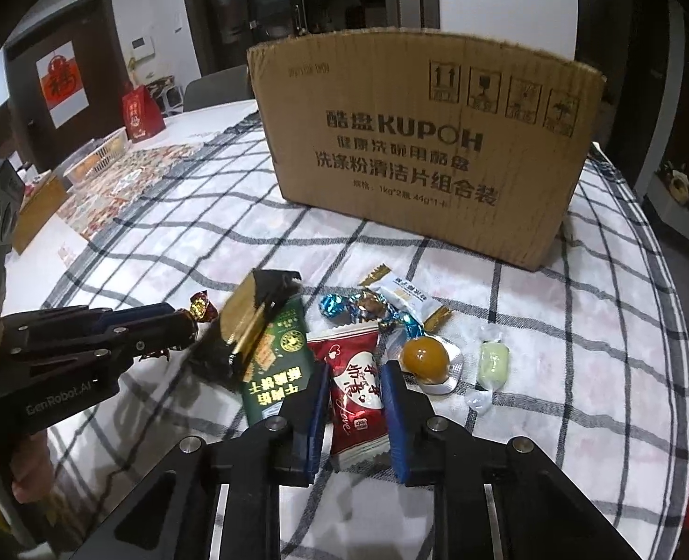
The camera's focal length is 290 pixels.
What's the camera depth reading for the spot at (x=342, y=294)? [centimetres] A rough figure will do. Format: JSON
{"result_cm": 19}

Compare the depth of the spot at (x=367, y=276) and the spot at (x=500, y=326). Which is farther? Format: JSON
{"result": "spot at (x=367, y=276)"}

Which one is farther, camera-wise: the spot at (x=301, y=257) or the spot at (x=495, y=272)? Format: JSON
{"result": "spot at (x=301, y=257)"}

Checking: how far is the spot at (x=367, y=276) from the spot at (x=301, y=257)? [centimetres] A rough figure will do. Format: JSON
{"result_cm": 5}

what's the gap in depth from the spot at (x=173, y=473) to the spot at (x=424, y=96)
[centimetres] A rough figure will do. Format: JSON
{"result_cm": 8}

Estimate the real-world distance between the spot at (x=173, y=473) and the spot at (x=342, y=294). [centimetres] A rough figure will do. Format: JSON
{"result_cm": 15}

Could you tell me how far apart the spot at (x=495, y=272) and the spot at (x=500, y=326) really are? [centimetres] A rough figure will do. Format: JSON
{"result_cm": 5}

